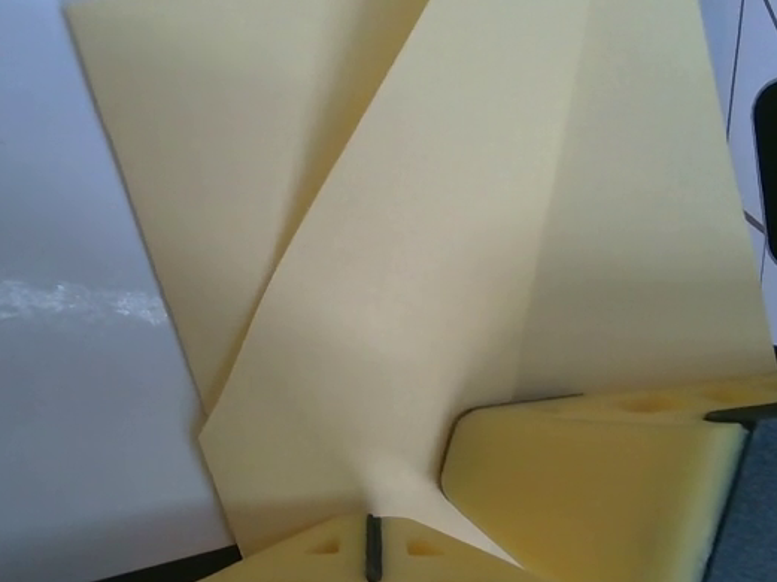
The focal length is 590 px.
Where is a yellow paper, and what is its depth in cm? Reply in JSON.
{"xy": [234, 88], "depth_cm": 7.8}
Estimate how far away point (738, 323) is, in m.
0.124
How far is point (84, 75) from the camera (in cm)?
6.6
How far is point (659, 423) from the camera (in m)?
0.076
